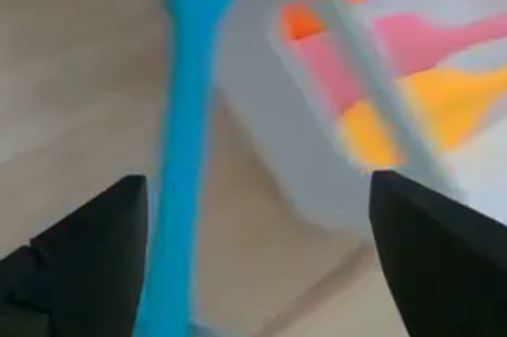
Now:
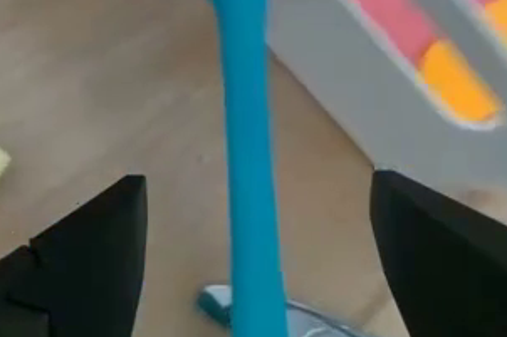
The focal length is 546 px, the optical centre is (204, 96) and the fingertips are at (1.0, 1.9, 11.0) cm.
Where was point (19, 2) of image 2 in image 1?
out of view
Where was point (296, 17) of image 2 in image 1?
[240, 54]
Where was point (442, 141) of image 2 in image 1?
[348, 181]
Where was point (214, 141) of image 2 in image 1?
[148, 151]
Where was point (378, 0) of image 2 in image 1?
[318, 57]
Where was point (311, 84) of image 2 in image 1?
[245, 120]
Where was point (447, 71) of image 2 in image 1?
[366, 128]
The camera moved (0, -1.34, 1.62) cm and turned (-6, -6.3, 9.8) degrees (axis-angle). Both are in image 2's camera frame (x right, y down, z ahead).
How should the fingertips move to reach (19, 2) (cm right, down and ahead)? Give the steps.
Same point in image 1: out of view, so can't triangulate
Estimated depth: about 16.2 cm
Right of the camera = (x - centre x) * depth / focal length = (19 - 204) * 16.2 / 546 = -5.5 cm
Down from the camera = (y - centre y) * depth / focal length = (2 - 96) * 16.2 / 546 = -2.8 cm
From the fingertips = (right, down, depth) - fingertips = (-5.5, -2.8, 16.2) - (1.0, 1.9, 11.0) = (-6.5, -4.7, 5.2) cm
Is that point where the fingertips would close? no
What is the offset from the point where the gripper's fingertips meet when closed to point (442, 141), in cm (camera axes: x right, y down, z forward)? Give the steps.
Same point in image 1: (348, 181)
Lens distortion: small
Without the rotation = (348, 181) rotated by (6, 6.3, -9.8) degrees = (421, 94)
Disparity in y = 94 - 141 = -47 px
Pixels from centre = 94 - 96 = -2 px
Depth = (focal length * move down - pixels from centre * move ahead) / disparity = (546 * (-1.34) - (-2) * 1.62) / (-47) = (-731.64 - (-3.24)) / (-47) = -728.4 / (-47) = 15.5 cm
Right of the camera = (x - centre x) * depth / focal length = (442 - 204) * 15.5 / 546 = 6.8 cm
Down from the camera = (y - centre y) * depth / focal length = (141 - 96) * 15.5 / 546 = 1.3 cm
From the fingertips = (right, down, depth) - fingertips = (6.8, 1.3, 15.5) - (1.0, 1.9, 11.0) = (5.8, -0.6, 4.5) cm
Is that point where the fingertips would close? no
